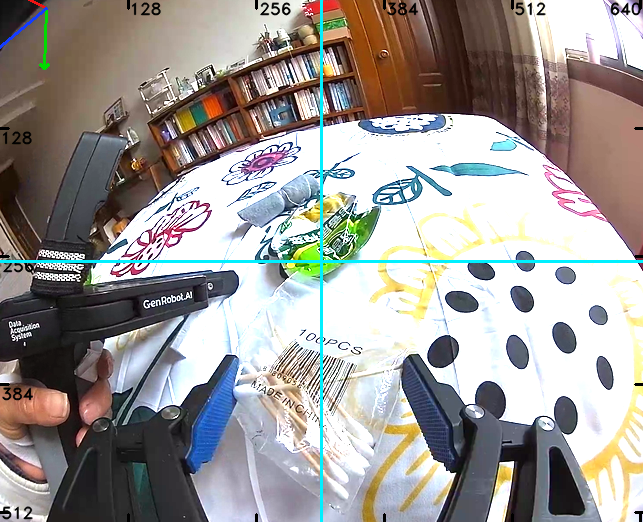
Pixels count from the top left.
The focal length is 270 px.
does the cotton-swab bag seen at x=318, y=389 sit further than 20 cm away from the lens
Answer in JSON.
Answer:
{"estimate": false}
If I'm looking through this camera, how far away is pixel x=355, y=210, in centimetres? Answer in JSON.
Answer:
{"estimate_cm": 22.7}
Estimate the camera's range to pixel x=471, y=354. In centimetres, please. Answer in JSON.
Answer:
{"estimate_cm": 11.8}
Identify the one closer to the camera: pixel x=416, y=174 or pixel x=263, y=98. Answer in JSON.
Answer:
{"estimate": "pixel x=416, y=174"}
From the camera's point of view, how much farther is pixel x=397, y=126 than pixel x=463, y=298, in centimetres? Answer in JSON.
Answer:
{"estimate_cm": 26.0}
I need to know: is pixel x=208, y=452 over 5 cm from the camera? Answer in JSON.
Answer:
{"estimate": true}
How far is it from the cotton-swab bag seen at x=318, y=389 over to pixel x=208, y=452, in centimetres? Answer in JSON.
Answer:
{"estimate_cm": 5.4}
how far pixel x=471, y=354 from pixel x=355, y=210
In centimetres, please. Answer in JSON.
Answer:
{"estimate_cm": 15.0}
